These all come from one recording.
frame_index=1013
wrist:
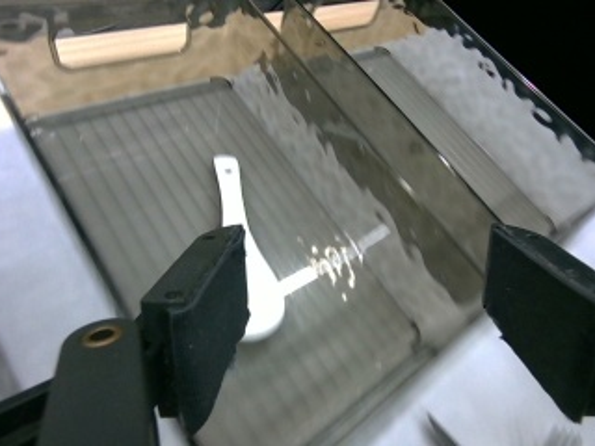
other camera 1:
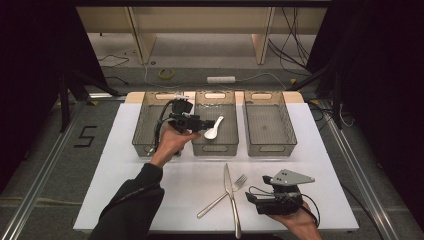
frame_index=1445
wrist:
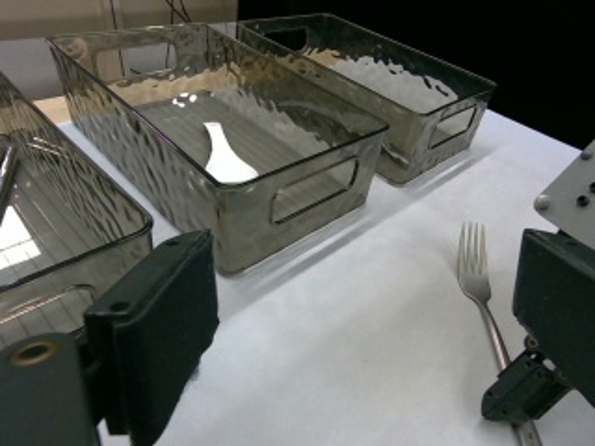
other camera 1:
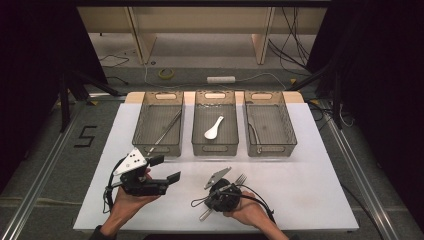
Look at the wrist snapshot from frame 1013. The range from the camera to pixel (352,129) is 24 cm.
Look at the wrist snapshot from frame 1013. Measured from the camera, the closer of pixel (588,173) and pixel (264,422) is pixel (264,422).
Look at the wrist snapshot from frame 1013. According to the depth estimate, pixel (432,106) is 39 cm from the camera.
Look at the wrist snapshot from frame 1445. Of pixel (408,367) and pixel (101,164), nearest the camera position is pixel (408,367).
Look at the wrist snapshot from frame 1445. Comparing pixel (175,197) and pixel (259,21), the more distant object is pixel (259,21).
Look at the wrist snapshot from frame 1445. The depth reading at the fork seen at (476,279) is 29 cm.
